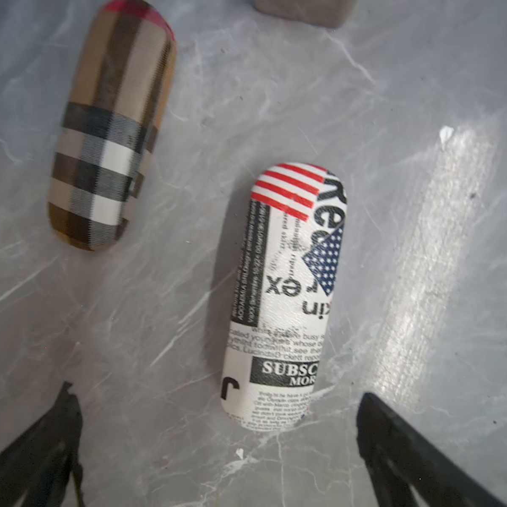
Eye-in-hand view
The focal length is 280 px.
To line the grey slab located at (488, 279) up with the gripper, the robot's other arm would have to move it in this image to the left.
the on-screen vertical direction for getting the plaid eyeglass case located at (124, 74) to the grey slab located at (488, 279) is down
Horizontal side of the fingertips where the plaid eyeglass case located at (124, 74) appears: left
